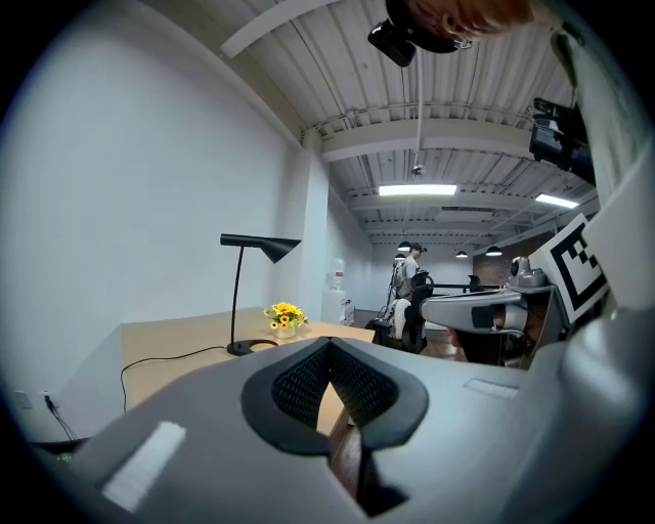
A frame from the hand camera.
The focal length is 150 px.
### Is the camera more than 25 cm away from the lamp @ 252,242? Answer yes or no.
yes

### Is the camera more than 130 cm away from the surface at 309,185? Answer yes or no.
yes

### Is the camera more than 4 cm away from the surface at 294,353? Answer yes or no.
yes

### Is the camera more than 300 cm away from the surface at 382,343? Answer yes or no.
no

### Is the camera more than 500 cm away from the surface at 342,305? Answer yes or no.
no

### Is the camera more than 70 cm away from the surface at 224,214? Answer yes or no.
yes

